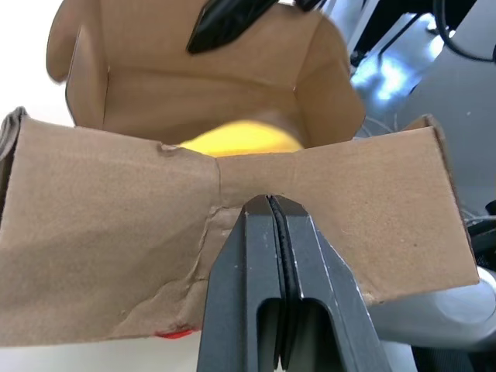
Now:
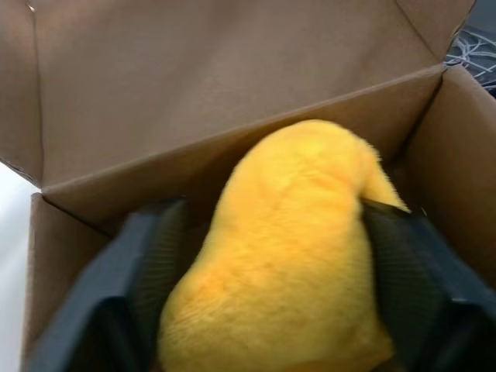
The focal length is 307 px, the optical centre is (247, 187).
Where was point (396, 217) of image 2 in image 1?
on the gripper
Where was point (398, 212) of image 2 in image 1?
on the gripper
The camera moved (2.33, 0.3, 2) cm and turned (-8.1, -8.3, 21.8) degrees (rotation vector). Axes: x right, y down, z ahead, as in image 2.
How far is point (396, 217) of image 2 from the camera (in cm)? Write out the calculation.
In image 1: it moves with the camera, so can't triangulate
Estimated depth ~ 7.3 cm
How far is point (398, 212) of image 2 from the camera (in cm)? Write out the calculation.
In image 1: it moves with the camera, so can't triangulate
Estimated depth ~ 7.5 cm
